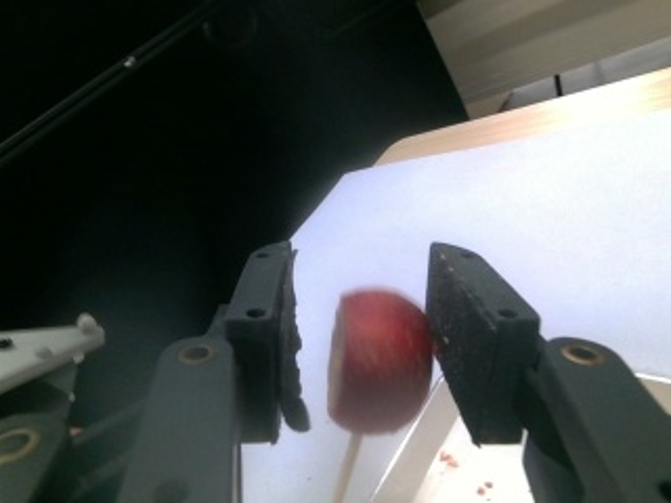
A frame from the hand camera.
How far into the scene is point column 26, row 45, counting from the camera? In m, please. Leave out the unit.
0.899
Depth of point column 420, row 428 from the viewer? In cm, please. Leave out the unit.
22.8
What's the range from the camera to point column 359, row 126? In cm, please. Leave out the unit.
128.5
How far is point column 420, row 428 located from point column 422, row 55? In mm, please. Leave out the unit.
1337
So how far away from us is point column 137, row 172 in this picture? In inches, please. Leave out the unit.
39.1
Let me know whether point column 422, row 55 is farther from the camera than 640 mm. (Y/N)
Y
